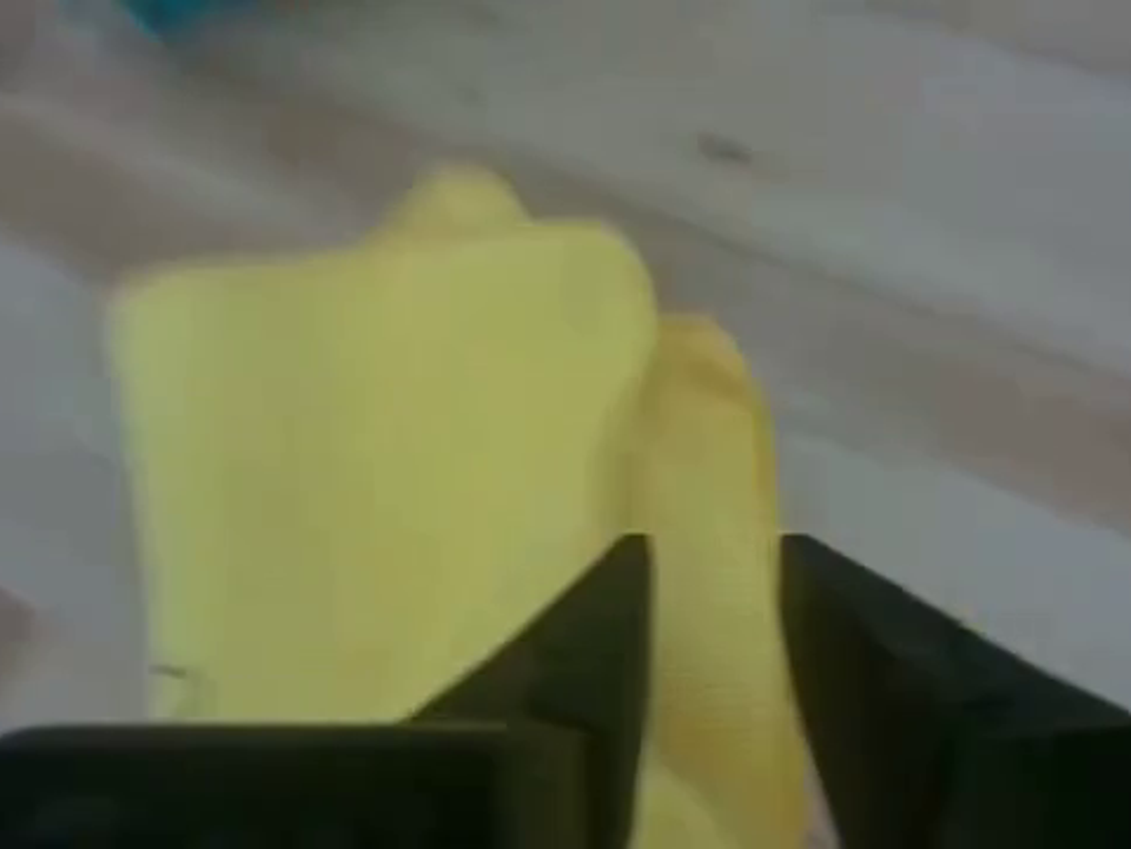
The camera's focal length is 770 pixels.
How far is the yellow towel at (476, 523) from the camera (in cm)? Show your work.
Real size: about 13.7 cm
Opposite edges: (146, 559), (774, 492)
Apparent size = sqrt((774 - 146)^2 + (559 - 492)^2) = 632 px
Distance = focal length * real size / apparent size = 770 * 13.7 / 632 = 16.7 cm
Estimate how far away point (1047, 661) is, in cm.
16.6
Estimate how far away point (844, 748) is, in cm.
8.1
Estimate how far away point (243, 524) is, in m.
0.165
